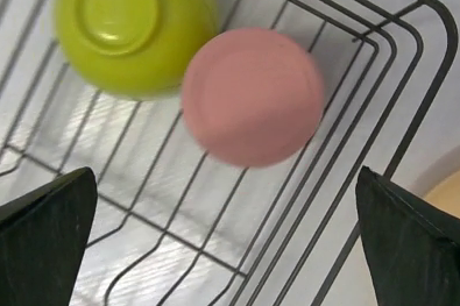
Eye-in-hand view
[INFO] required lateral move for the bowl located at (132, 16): Left
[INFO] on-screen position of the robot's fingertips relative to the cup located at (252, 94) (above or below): Below
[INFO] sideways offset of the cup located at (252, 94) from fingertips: Right by 1.0 centimetres
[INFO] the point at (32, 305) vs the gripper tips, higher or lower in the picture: Lower
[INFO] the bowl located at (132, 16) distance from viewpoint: 26.6 centimetres
